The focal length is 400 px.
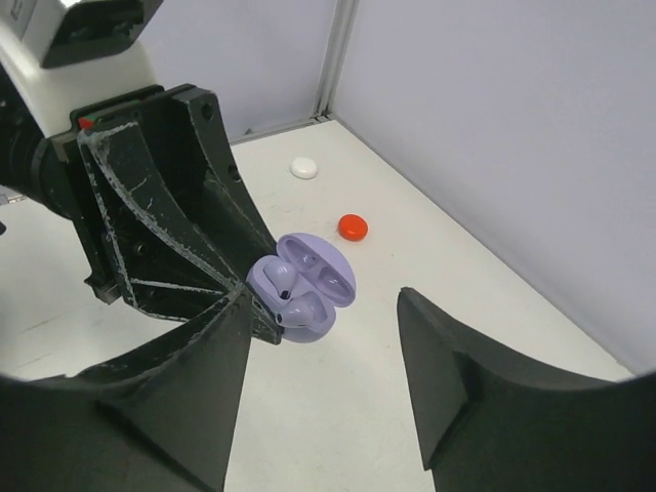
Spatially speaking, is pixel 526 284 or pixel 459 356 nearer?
pixel 459 356

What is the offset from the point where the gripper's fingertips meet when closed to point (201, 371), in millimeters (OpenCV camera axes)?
(-27, 10, -60)

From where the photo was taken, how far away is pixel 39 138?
0.20 m

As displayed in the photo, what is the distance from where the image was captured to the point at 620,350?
62.6 centimetres

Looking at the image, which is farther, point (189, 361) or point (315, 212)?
point (315, 212)

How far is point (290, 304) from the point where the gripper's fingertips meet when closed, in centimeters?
4.4

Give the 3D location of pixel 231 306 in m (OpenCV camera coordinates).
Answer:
(-0.030, 0.017, 0.120)

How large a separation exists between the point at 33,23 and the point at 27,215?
0.50 m

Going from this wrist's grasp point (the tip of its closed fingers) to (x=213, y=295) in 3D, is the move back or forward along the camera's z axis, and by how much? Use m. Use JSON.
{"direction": "forward", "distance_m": 0.051}

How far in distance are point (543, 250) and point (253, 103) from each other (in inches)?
24.20

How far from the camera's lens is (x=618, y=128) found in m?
0.53

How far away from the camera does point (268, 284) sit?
7.52 inches

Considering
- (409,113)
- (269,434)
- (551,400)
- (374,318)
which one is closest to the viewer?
(551,400)

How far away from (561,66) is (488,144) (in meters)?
0.15

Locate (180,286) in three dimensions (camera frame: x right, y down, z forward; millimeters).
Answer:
(-74, 19, 197)

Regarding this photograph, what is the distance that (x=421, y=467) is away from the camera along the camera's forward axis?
1.450ft

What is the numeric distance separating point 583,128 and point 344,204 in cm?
37.5

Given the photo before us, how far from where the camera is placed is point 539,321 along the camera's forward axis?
2.070 ft

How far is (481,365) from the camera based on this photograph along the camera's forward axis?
7.8cm

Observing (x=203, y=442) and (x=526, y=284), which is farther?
(x=526, y=284)

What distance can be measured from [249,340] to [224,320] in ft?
0.12

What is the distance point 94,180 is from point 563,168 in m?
0.63

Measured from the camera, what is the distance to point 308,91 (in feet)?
2.92

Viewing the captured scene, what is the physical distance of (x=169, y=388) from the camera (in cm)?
7.2

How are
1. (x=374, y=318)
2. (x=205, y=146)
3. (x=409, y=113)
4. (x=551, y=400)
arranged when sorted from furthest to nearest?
(x=409, y=113)
(x=374, y=318)
(x=205, y=146)
(x=551, y=400)

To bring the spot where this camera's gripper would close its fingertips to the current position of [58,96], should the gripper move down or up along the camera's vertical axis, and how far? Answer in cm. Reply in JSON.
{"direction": "up", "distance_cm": 7.8}

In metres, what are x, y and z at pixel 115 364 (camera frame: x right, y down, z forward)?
(-0.043, 0.023, 0.079)
